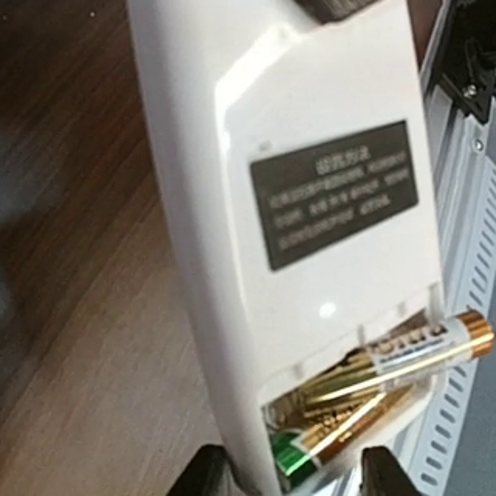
Q: What move do the gripper fingers need, in their own frame, to reach the black rectangular label located at [326, 191]?
A: 0.5 centimeters right, 5.3 centimeters up, 1.3 centimeters forward
